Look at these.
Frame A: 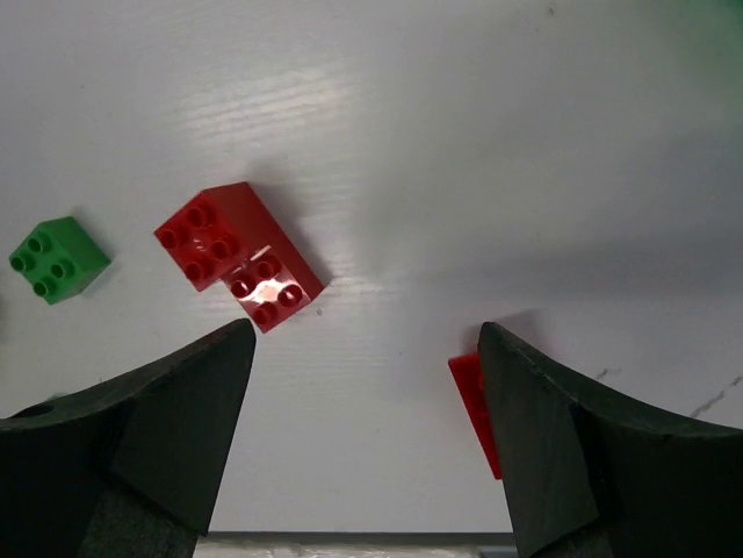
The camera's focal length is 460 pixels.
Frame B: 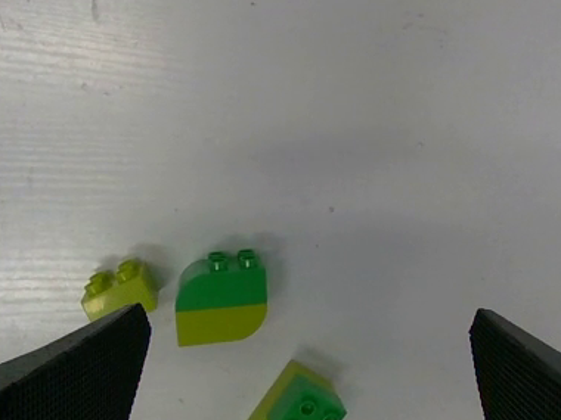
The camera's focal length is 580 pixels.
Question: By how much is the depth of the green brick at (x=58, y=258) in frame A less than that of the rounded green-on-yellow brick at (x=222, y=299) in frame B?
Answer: 7.6 cm

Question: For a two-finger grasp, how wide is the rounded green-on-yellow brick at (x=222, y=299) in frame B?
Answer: Around 4.6 cm

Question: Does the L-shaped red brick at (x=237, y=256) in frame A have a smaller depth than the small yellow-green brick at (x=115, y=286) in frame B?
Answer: Yes

